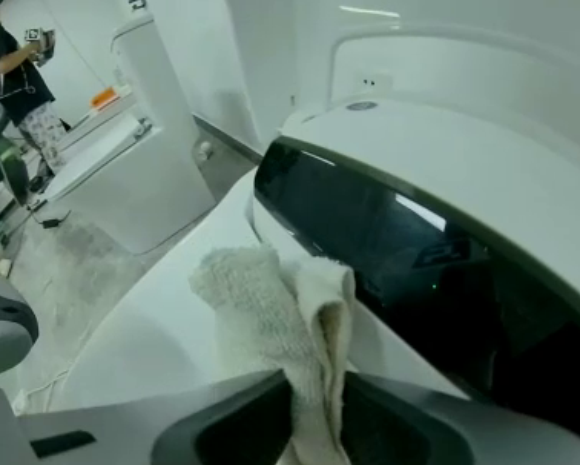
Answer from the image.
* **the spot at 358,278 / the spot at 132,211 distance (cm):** 88.9
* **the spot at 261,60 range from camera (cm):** 15.0
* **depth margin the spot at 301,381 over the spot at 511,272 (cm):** 2.5
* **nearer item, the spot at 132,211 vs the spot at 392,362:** spot at 392,362
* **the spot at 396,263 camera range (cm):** 8.3
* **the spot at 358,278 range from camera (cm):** 9.3
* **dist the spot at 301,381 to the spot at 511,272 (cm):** 8.8
